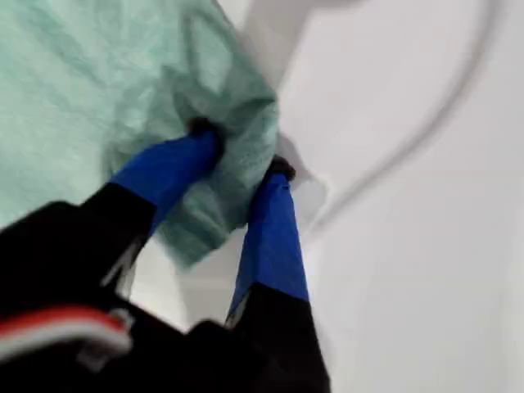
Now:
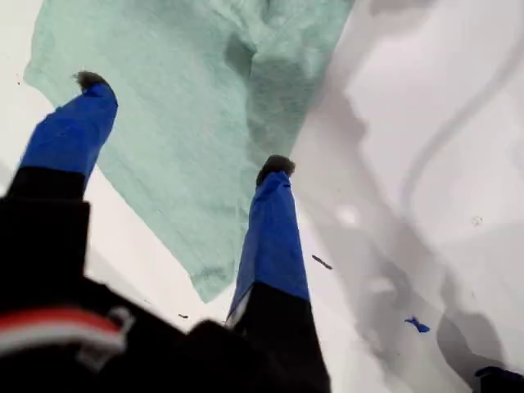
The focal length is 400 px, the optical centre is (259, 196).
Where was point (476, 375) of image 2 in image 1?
out of view
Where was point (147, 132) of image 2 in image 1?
out of view
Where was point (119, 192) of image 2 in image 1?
out of view
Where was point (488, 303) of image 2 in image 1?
out of view
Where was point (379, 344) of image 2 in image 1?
out of view
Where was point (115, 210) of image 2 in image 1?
out of view
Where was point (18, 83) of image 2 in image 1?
out of view
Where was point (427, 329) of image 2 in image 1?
out of view
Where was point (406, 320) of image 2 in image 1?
out of view
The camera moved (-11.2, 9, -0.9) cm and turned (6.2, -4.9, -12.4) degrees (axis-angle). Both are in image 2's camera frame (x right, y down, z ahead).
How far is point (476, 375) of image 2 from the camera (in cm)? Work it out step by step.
In image 1: out of view, so can't triangulate
Depth by eye ≈ 25.2 cm
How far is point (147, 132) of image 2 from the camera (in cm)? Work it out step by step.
In image 1: out of view, so can't triangulate
Depth by eye ≈ 30.5 cm
